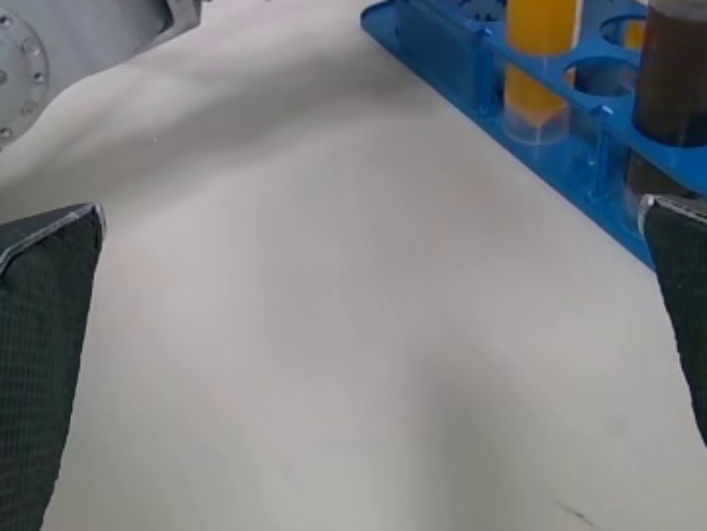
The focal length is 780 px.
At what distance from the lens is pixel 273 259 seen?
0.281 metres

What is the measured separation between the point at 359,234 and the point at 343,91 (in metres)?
0.104

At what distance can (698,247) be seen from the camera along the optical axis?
8.9 cm

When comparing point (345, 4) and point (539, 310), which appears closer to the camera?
point (539, 310)

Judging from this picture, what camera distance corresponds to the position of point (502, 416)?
22.7 cm

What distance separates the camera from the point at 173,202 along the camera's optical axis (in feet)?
1.014

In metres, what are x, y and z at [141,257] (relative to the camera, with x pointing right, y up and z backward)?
(-0.079, 0.003, -0.285)

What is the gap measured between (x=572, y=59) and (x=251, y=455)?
18.0 cm

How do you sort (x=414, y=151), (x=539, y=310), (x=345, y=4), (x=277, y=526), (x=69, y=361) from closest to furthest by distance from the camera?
(x=69, y=361) → (x=277, y=526) → (x=539, y=310) → (x=414, y=151) → (x=345, y=4)

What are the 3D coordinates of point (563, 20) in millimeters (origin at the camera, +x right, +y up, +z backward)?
(76, 89, -280)

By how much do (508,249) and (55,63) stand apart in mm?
168

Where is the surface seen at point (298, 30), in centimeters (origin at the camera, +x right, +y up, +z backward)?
(-3.0, 12.8, -41.2)

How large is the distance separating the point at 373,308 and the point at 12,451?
0.638 feet

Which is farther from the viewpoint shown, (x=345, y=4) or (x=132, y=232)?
(x=345, y=4)

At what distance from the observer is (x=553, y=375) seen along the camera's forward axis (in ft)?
0.774

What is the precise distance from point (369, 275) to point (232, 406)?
0.068 metres

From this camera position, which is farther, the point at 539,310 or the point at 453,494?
the point at 539,310

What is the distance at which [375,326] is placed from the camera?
0.836 ft

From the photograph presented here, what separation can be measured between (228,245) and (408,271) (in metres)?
0.068

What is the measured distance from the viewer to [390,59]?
0.380 metres

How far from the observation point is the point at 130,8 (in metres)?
0.256

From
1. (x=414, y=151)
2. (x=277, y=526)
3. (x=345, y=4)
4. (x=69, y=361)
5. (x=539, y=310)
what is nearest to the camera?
(x=69, y=361)

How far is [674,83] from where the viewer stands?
0.233 m
